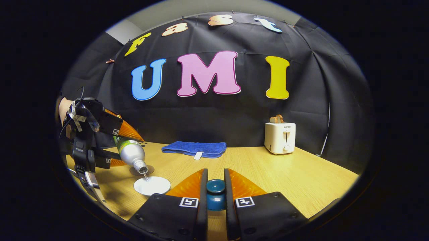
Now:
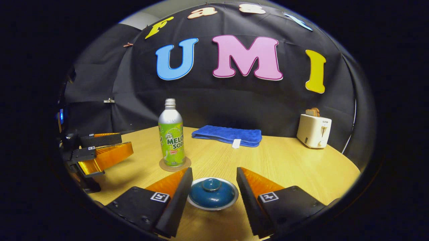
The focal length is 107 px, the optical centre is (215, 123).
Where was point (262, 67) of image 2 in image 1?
[220, 83]
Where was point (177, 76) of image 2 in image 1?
[148, 96]
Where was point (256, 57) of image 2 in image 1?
[215, 74]
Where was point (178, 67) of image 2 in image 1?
[149, 87]
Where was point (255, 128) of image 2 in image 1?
[221, 141]
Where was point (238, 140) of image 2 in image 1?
[200, 153]
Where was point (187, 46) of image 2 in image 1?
[157, 66]
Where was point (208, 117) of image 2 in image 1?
[177, 133]
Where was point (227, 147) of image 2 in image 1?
[190, 159]
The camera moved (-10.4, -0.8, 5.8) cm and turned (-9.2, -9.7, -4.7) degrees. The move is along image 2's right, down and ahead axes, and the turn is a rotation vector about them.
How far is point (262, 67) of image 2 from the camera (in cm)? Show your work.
Match in image 1: (220, 83)
Lens distortion: too large to triangulate
Depth ≈ 47.9 cm
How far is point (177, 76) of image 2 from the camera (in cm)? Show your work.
Match in image 1: (148, 96)
Lens distortion: too large to triangulate
Depth ≈ 66.1 cm
